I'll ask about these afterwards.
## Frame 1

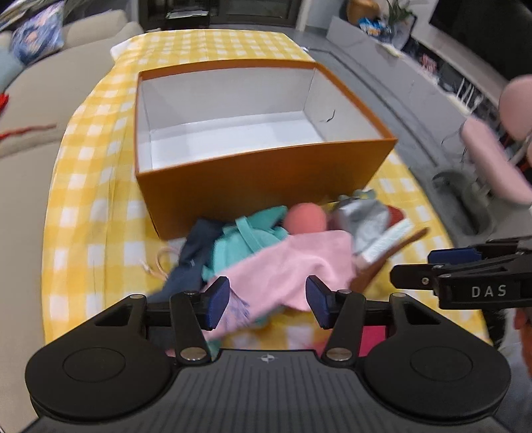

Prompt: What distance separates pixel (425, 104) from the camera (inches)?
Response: 51.3 inches

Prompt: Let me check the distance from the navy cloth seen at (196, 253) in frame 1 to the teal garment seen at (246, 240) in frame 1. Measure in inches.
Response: 1.9 inches

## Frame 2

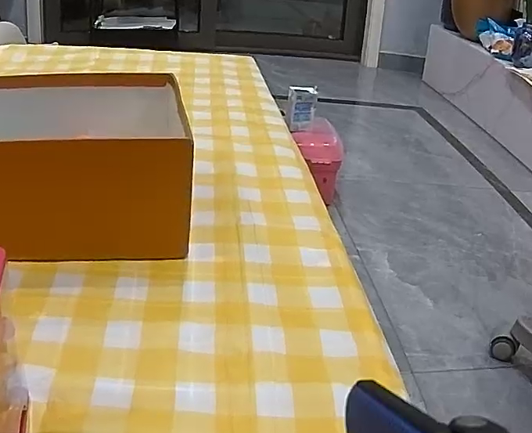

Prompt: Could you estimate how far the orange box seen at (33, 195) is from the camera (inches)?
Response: 18.4 inches

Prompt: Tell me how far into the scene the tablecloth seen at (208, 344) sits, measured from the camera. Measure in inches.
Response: 17.1 inches

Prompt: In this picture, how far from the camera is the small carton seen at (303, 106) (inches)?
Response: 56.9 inches

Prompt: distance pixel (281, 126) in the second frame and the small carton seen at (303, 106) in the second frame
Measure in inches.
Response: 23.2 inches

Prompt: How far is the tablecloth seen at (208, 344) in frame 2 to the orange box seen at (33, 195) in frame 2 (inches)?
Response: 7.7 inches

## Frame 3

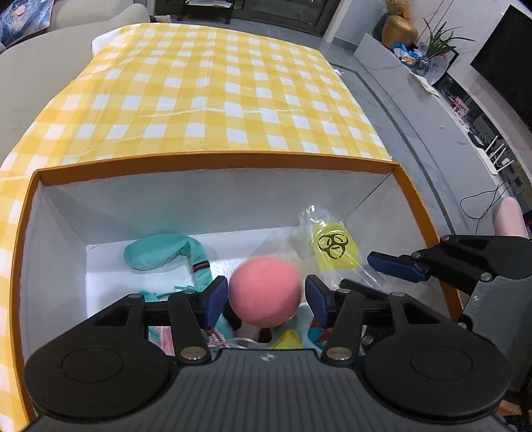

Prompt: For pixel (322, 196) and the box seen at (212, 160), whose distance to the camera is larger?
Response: Pixel (322, 196)

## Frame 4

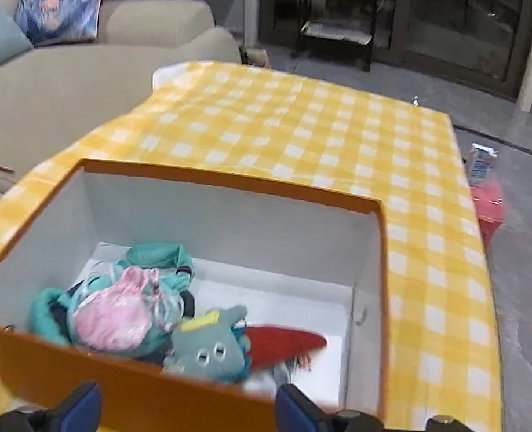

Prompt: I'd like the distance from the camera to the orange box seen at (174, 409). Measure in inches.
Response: 9.7 inches

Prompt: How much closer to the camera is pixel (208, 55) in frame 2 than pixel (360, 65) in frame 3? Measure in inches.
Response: 24.3 inches

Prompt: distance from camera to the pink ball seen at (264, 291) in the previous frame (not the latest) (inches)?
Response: 5.3 inches

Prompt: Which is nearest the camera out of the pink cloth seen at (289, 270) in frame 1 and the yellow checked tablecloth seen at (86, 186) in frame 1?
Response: The pink cloth

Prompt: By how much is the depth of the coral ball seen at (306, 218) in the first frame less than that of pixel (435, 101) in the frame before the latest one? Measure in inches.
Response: 37.9 inches

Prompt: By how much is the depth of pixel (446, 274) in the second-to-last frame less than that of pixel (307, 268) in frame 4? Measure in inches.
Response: 12.1 inches

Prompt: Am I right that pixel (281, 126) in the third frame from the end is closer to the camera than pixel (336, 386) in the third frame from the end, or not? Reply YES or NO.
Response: NO

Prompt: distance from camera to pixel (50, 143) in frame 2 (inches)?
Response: 17.8 inches

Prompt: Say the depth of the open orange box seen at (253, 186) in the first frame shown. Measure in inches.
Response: 9.8 inches

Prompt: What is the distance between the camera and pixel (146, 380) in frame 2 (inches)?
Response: 15.4 inches

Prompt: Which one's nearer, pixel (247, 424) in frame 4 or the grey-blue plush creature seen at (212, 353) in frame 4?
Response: Pixel (247, 424) in frame 4

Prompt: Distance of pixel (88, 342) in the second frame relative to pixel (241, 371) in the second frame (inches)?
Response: 4.6 inches

